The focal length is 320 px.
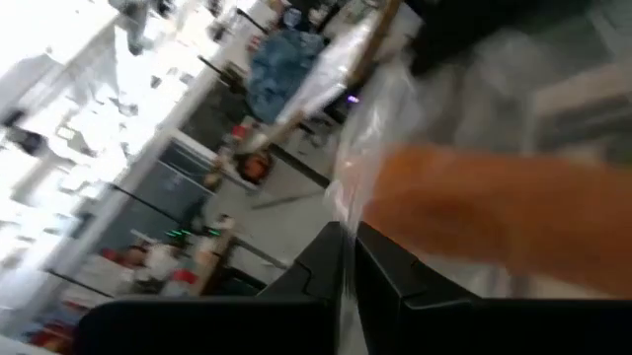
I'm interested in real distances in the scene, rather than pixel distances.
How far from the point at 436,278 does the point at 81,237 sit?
479.9cm

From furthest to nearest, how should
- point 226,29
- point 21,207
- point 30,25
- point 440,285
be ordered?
point 226,29 > point 21,207 > point 30,25 > point 440,285

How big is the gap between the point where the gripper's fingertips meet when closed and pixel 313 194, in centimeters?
357.9

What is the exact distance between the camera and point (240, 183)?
5649 millimetres

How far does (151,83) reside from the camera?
4096 mm

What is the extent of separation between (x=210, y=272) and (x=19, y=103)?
228.8 cm

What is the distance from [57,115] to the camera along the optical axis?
3.290 meters

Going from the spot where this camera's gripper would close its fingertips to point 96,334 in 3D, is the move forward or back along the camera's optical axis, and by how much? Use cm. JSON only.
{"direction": "back", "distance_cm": 7.5}

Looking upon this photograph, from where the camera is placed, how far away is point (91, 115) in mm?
3741

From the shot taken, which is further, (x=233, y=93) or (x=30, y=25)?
(x=233, y=93)

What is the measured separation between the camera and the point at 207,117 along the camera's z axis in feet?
14.874

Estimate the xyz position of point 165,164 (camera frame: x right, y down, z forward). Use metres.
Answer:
(-2.077, -0.219, 4.330)

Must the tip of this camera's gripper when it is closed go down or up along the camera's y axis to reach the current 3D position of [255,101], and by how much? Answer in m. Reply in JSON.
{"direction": "up", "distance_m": 0.531}

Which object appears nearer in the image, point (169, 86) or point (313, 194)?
point (313, 194)

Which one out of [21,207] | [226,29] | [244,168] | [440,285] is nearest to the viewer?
[440,285]

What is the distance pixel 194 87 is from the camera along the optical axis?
442.2 cm

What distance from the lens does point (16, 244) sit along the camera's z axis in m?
3.487

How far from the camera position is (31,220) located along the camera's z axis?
3.574 m

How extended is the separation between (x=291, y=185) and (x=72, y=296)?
2880 millimetres

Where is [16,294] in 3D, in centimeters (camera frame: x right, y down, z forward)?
(-326.7, 123.7, 343.1)

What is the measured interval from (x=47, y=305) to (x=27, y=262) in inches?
20.71

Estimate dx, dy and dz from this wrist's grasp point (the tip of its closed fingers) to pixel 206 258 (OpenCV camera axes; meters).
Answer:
(-0.932, 0.633, 2.533)

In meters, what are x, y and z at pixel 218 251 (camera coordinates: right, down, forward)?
(-0.823, 0.594, 2.642)

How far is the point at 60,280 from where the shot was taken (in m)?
3.638

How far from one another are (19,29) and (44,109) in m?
0.855

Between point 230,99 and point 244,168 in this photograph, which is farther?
point 244,168

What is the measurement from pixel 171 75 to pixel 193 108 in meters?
0.502
